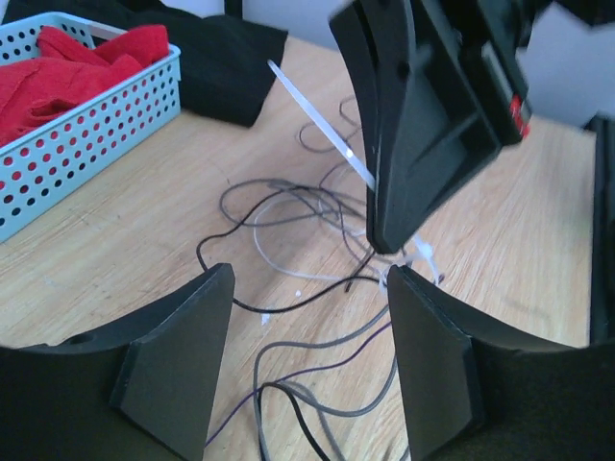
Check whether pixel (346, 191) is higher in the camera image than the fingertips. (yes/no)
Yes
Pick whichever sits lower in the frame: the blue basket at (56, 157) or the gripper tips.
The gripper tips
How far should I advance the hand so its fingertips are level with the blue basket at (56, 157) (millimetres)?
191
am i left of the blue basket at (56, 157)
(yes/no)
No
